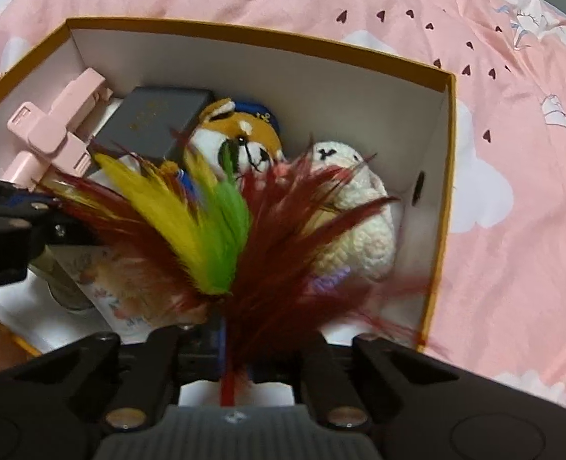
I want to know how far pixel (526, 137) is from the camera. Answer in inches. 12
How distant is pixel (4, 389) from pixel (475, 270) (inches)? 11
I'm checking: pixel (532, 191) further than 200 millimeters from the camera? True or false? true
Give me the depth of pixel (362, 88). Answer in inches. 9
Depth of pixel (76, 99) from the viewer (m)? 0.25
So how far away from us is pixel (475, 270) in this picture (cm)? 25
